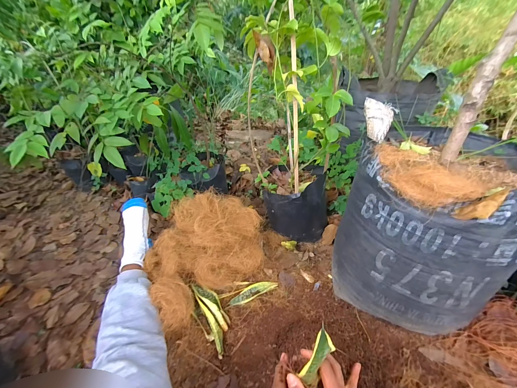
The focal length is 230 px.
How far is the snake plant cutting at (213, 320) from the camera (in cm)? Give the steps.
Opposite edges: (196, 284), (219, 359)
Actual size ≈ 22.0 cm
Apparent size = √((219 - 196)² + (359 - 284)²) = 78 px
Depth = focal length × actual size / apparent size = 230 × 22.0 / 78 = 64.9 cm
